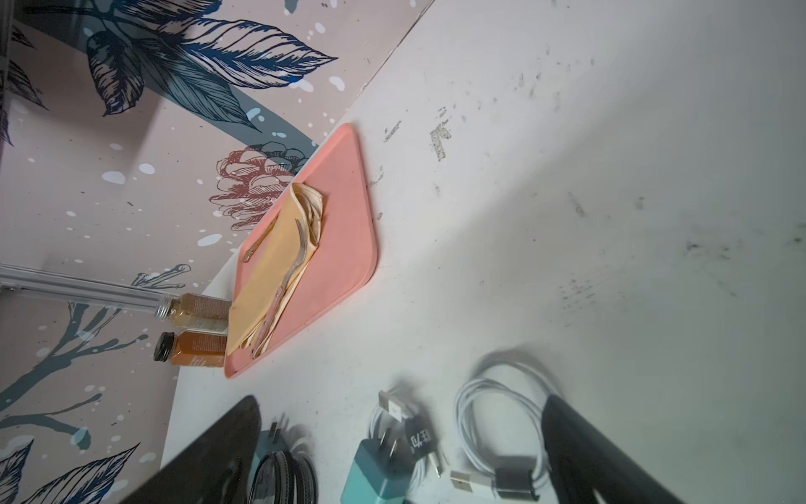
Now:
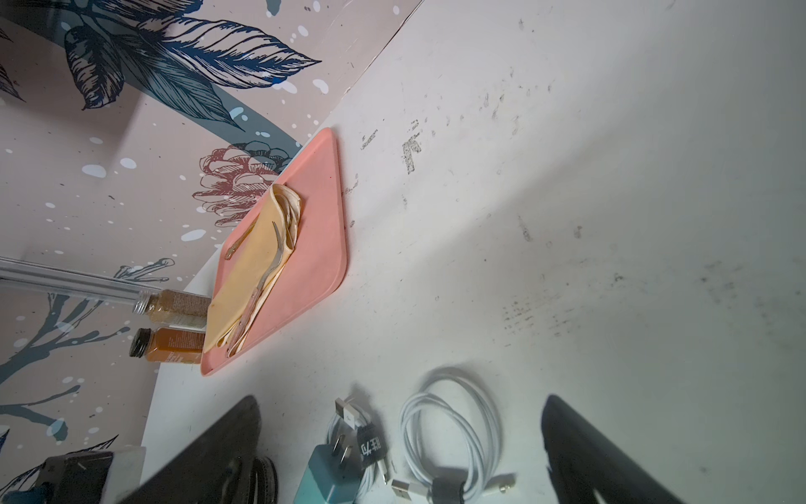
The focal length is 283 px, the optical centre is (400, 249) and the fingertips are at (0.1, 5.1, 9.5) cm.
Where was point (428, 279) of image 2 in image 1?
[469, 264]
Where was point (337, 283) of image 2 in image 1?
[368, 276]
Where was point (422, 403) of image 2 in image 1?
[479, 389]
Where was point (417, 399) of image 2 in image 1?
[473, 386]
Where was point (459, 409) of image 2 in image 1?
[523, 392]
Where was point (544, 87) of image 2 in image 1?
[586, 61]
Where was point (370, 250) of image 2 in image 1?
[402, 241]
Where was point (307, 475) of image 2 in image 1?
[354, 471]
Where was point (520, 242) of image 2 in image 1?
[573, 218]
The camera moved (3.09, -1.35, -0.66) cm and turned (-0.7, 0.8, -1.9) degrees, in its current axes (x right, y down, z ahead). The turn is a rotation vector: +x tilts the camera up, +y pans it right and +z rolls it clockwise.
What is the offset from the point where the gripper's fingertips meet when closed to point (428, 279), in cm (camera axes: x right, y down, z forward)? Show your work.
Same point in image 1: (469, 264)
Lens distortion: small
Without the rotation = (469, 264) rotated by (0.7, -0.8, 1.9) degrees = (464, 263)
Disparity in x = 464 - 428 = 36 px
Pixels from centre = 464 - 400 = 64 px
Depth = (focal length × move right - pixels from centre × move ahead) / disparity = (283 × 3.09 - 64 × (-0.66)) / 36 = (874.47 - (-42.24)) / 36 = 916.71 / 36 = 25.5 cm
Right of the camera ≈ 2.5 cm
Down from the camera ≈ 2.5 cm
Offset = (right, down, depth) - fingertips = (2.5, 2.5, 25.5) - (0.1, 5.1, 9.5) = (2.4, -2.6, 16.0) cm
Would closing now pinch that exact spot? no
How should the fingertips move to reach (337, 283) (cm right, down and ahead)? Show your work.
Same point in image 1: (368, 276)
Lens distortion: small
Without the rotation = (368, 276) rotated by (0.7, -0.8, 1.9) degrees = (363, 271)
Disparity in x = 363 - 337 = 26 px
Pixels from centre = 363 - 400 = -37 px
Depth = (focal length × move right - pixels from centre × move ahead) / disparity = (283 × 3.09 - (-37) × (-0.66)) / 26 = (874.47 - 24.42) / 26 = 850.05 / 26 = 32.7 cm
Right of the camera ≈ -7.2 cm
Down from the camera ≈ 3.7 cm
Offset = (right, down, depth) - fingertips = (-7.2, 3.7, 32.7) - (0.1, 5.1, 9.5) = (-7.3, -1.4, 23.2) cm
Would closing now pinch that exact spot? no
